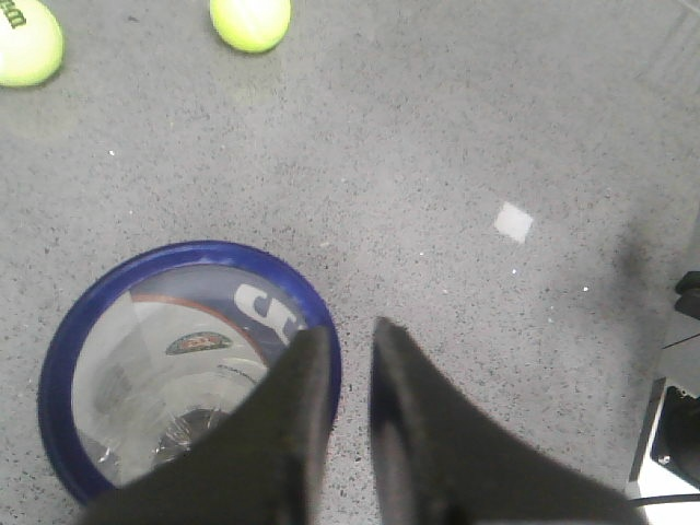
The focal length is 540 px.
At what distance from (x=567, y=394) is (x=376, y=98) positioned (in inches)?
11.57

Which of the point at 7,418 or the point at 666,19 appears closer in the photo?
the point at 7,418

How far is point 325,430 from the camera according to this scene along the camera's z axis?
103mm

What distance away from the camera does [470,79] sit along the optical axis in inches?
21.08

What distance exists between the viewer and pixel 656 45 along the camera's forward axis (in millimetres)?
624

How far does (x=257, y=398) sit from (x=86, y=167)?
1.192 ft

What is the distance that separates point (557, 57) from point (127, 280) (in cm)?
54.4

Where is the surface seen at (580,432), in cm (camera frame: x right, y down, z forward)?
(16.5, 13.8, 39.1)

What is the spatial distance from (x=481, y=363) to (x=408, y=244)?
0.106 metres

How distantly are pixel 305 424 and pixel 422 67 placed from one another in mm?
496

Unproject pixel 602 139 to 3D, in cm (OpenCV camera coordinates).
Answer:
(24.7, -10.0, 53.5)

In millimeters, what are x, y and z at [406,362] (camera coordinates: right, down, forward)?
(10, 21, 93)

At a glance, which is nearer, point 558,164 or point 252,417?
point 252,417

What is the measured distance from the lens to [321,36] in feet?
1.678

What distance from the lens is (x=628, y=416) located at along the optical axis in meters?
0.406

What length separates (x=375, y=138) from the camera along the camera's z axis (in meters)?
0.472

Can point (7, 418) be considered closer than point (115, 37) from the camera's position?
Yes

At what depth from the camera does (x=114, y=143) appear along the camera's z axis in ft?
1.332

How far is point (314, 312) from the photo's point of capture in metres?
0.169

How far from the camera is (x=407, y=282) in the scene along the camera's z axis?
41.2 centimetres

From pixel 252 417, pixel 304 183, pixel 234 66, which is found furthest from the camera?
pixel 234 66

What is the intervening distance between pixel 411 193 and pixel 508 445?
1.293ft

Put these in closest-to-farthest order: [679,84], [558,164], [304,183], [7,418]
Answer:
[7,418]
[304,183]
[558,164]
[679,84]
